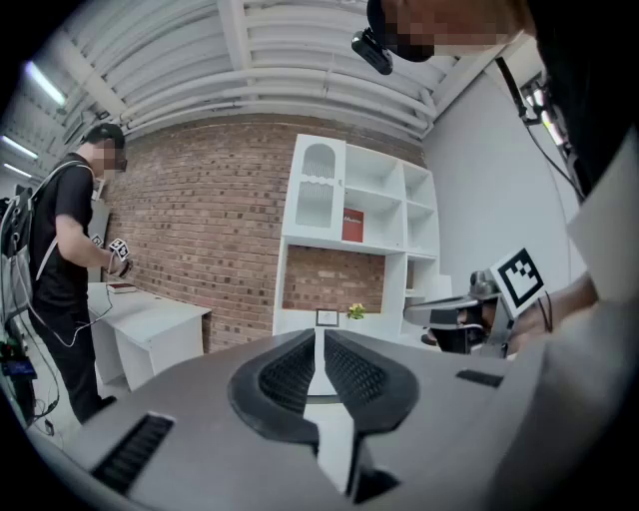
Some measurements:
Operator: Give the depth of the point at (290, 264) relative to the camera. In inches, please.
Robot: 40.7 in
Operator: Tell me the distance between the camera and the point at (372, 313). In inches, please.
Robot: 39.3 in
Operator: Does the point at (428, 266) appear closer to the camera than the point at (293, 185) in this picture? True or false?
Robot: False
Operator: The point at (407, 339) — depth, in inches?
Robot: 28.7 in
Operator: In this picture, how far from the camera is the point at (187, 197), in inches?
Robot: 38.1 in
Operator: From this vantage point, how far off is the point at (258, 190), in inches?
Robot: 41.4 in
